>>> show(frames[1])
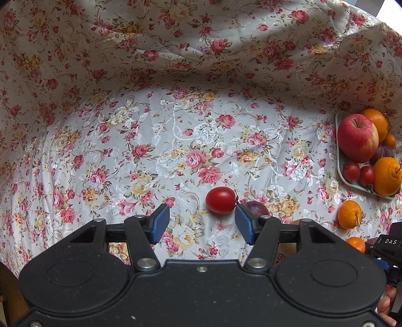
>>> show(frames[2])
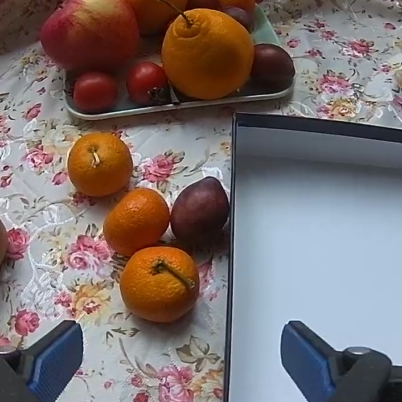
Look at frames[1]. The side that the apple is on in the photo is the right.
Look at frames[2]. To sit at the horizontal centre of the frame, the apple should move right.
